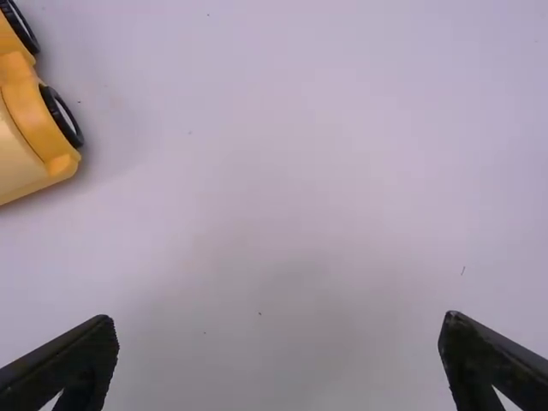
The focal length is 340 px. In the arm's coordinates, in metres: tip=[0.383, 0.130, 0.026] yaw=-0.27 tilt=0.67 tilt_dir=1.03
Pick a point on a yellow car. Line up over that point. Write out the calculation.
Yellow car: at (40, 133)
Going straight down, the gripper lands at: (249, 310)
Gap right in the image ≈ -0.085 m
Gap up in the image ≈ 0.071 m
Image right, in the arm's axes = (cos(yaw), sin(yaw)) = (cos(-0.27), sin(-0.27)) = (0.964, -0.267)
Image up, in the arm's axes = (-sin(yaw), cos(yaw)) = (0.267, 0.964)
Move = gap right × image right + gap up × image up = -0.085 × (0.964, -0.267) + 0.071 × (0.267, 0.964) = (-0.063, 0.091) m
New position = tip + move = (0.383, 0.130) + (-0.063, 0.091) = (0.320, 0.221) m
Length of the move = √((-0.063)² + 0.091²) = 0.111 m
Lined up before moving (within 0.02 m)? 0.111 ≥ 0.02, so no
